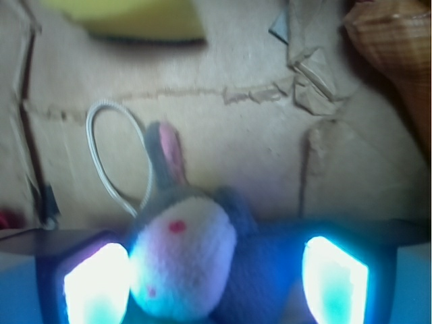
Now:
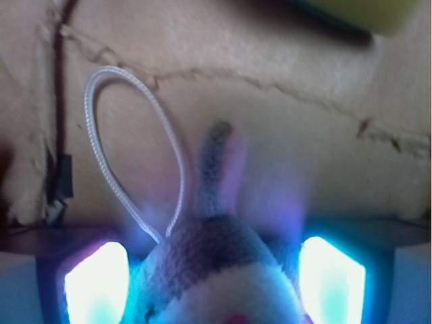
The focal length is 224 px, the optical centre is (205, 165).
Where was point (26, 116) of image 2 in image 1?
[16, 166]
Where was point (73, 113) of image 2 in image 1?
[43, 154]
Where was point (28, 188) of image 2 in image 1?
[27, 214]
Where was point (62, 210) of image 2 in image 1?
[53, 223]
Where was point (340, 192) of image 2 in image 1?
[231, 145]
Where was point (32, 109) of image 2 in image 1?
[18, 161]
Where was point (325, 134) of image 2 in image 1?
[202, 111]
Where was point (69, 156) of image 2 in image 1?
[49, 185]
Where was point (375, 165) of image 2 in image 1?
[247, 118]
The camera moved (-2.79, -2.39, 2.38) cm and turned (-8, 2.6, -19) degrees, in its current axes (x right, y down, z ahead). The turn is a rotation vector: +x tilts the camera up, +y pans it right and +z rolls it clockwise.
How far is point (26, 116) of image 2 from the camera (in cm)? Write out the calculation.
Match in image 1: (16, 166)
Lens distortion: too large to triangulate
Depth ≈ 5.7 cm
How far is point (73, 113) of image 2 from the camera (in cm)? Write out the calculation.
Match in image 1: (43, 154)
Lens distortion: too large to triangulate
Depth ≈ 5.7 cm
